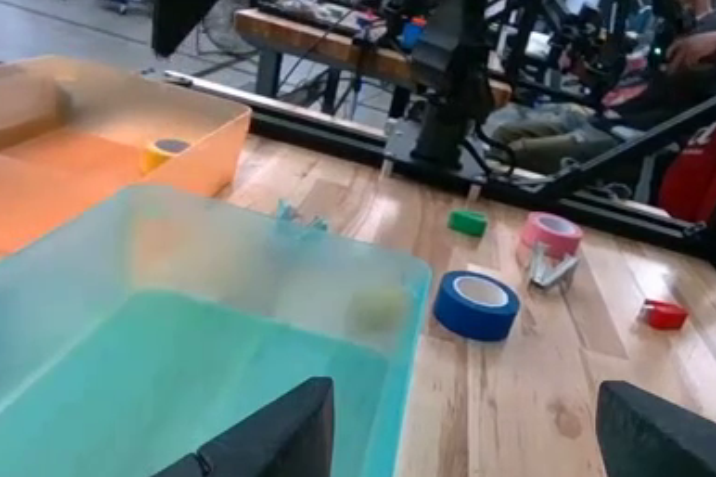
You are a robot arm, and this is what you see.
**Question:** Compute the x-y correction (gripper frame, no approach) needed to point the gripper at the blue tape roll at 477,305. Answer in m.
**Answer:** 0.032 right, 0.081 down

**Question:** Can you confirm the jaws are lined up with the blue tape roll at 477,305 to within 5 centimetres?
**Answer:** No.

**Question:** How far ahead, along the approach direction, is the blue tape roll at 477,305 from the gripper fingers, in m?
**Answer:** 0.296

